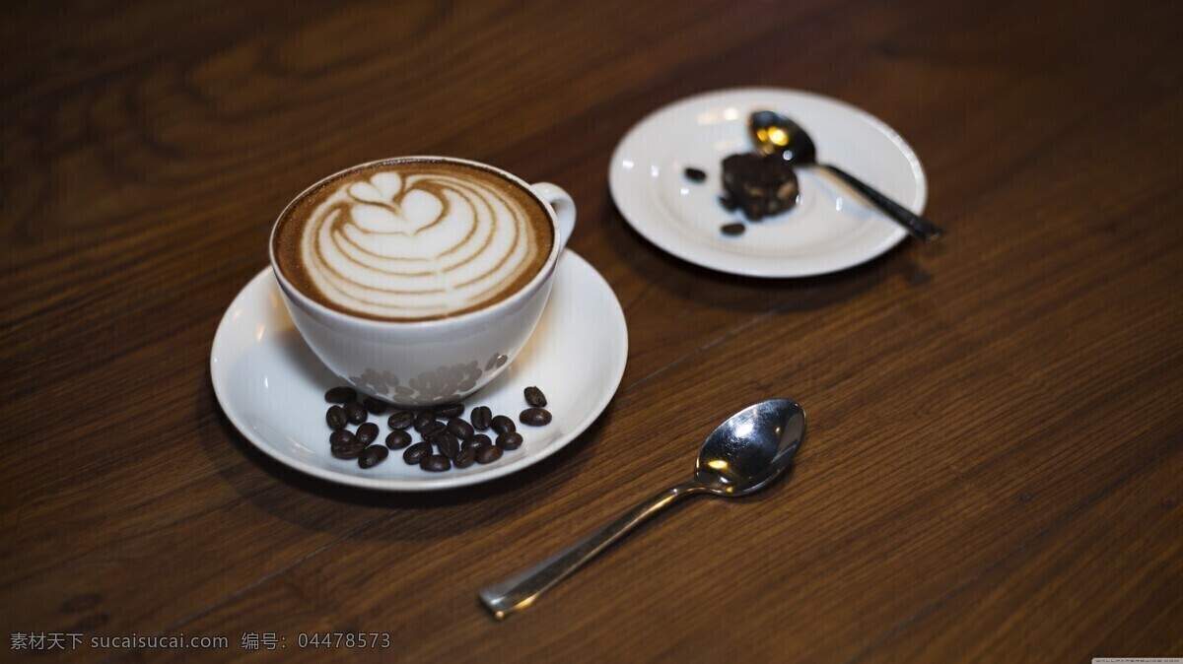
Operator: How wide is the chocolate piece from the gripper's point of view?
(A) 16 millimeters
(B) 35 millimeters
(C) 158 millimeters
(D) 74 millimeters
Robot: B
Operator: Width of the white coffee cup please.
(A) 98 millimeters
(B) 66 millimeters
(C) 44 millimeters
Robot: A
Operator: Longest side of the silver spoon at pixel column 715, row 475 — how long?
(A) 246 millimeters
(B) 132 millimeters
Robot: B
